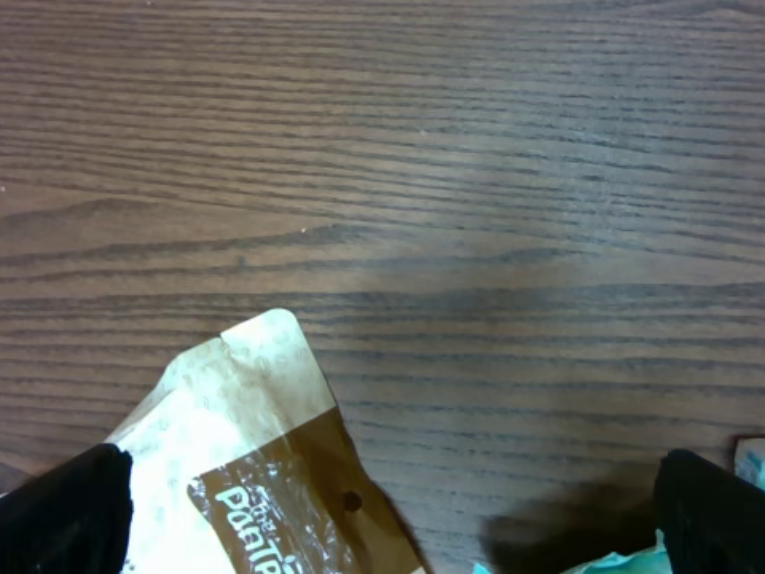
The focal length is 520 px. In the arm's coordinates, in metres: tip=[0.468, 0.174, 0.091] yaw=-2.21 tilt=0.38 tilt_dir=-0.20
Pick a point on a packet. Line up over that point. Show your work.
Packet: pixel (258, 501)
Where the gripper would land: (453, 359)
Error right in the image ≈ -0.067 m
Error up in the image ≈ -0.050 m
Image right, in the arm's axes = (cos(yaw), sin(yaw)) = (cos(-2.21), sin(-2.21)) = (-0.597, -0.803)
Image up, in the arm's axes = (-sin(yaw), cos(yaw)) = (0.803, -0.597)
Move = error right · image right + error up · image up = -0.067 · (-0.597, -0.803) + (-0.050) · (0.803, -0.597) = (0.000, 0.084) m
Goal = tip + move = (0.468, 0.174) + (0.000, 0.084) = (0.468, 0.258) m
Distance to move = √(0.000² + 0.084²) = 0.084 m
Lined up already (within 0.02 m)? 0.084 ≥ 0.02, so no
